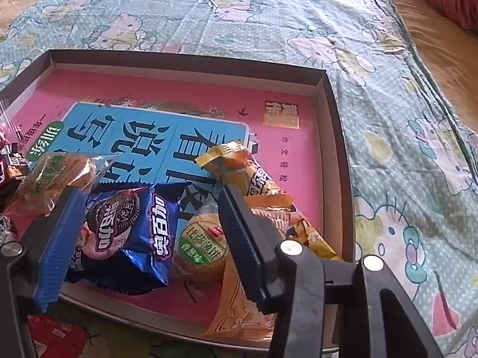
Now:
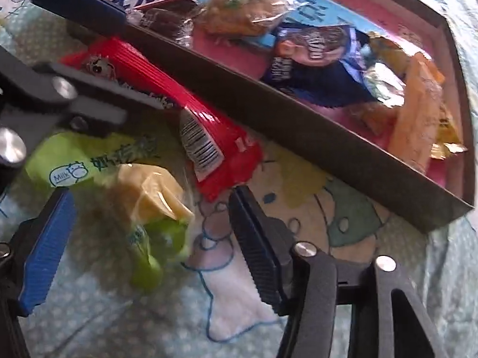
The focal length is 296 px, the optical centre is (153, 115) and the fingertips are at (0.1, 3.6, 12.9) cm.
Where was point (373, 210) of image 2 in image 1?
out of view
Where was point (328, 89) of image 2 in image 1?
[127, 276]
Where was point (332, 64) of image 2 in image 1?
[116, 256]
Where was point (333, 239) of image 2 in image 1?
out of view
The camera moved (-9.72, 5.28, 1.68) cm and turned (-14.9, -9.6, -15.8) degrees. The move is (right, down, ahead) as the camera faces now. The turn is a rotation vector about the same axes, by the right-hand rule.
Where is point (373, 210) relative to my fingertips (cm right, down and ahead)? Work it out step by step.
Same point in image 1: out of view, so can't triangulate
Depth ≈ 12.0 cm
Right of the camera ≈ 11.8 cm
Down from the camera ≈ 5.1 cm
Offset = (right, down, depth) − fingertips = (11.8, 5.1, 12.0) − (0.1, 3.6, 12.9) = (11.7, 1.5, -0.9) cm
Between the fingers? no
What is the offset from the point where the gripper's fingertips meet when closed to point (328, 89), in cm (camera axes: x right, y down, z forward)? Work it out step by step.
Same point in image 1: (127, 276)
Lens distortion: too large to triangulate
Depth ≈ 12.7 cm
Right of the camera ≈ 8.7 cm
Down from the camera ≈ -1.3 cm
Offset = (right, down, depth) − fingertips = (8.7, -1.3, 12.7) − (0.1, 3.6, 12.9) = (8.6, -4.9, -0.2) cm
Between the fingers? no
